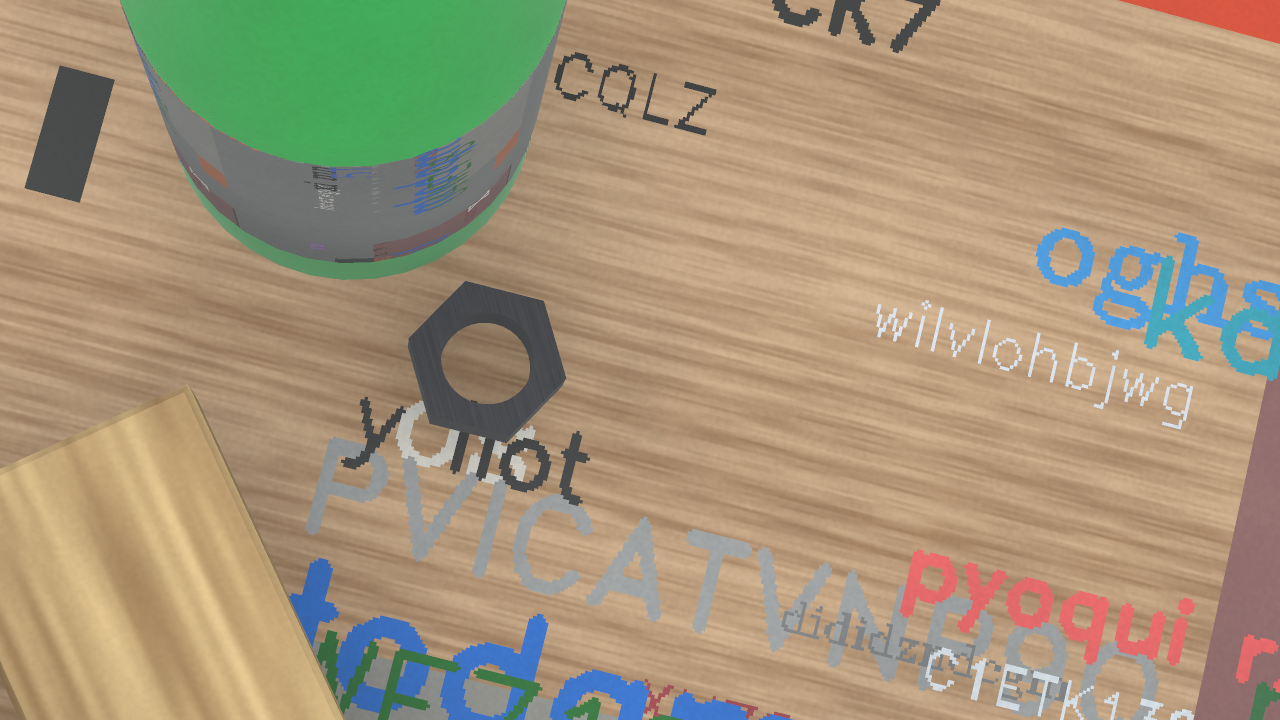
Say how far pixel column 397, row 126 is from pixel column 906, row 24. (in millimeters) Digits only.
126

Camera-to-nut @ column 506, row 315 range? (in millimeters) Digits only.
375

If I'm looking through this camera, how far away is pixel column 540, row 110? (in millimeters) Digits only.
389

